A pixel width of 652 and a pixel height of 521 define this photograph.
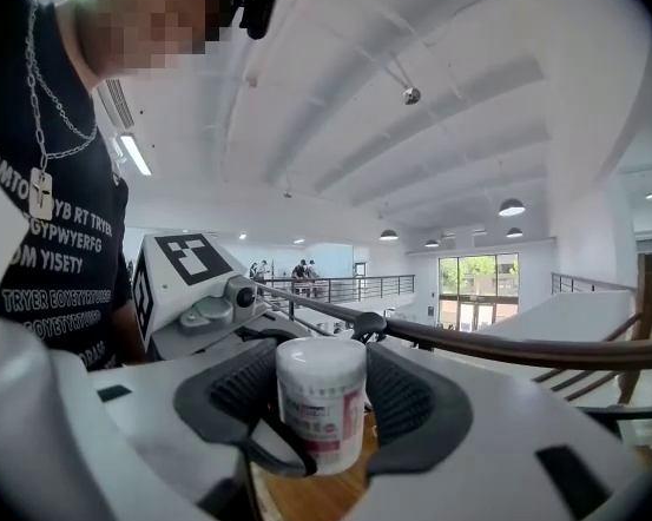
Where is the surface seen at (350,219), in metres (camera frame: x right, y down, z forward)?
(0.799, -1.304, 5.612)

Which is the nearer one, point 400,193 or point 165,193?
point 165,193

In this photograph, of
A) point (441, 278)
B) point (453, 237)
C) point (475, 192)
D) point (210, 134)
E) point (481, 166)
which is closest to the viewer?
point (210, 134)

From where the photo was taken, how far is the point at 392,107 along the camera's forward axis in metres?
2.207

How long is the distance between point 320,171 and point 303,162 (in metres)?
0.600

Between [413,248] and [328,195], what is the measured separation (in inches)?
146.38

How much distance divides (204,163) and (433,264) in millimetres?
7763

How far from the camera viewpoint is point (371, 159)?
3386 mm

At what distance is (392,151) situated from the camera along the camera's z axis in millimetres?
3253

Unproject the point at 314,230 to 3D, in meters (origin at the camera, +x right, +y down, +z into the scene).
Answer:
(-0.353, -0.897, 5.271)

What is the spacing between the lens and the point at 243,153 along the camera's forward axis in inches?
123.11

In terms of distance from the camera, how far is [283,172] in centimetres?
374.3

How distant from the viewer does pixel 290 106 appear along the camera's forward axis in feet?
7.036

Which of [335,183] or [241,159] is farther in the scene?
[335,183]

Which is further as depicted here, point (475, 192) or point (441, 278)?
point (441, 278)

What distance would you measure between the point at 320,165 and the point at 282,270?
10.974ft

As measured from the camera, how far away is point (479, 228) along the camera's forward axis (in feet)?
15.649

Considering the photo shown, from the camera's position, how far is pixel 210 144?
2.620 m

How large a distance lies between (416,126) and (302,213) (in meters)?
3.648

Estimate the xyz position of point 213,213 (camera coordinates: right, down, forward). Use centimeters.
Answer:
(-288.0, -118.4, 404.8)

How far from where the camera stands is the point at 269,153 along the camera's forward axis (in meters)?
3.282

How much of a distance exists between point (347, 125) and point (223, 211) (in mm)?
3576

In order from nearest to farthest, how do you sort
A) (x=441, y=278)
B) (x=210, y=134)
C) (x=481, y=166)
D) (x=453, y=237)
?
(x=210, y=134) → (x=481, y=166) → (x=453, y=237) → (x=441, y=278)
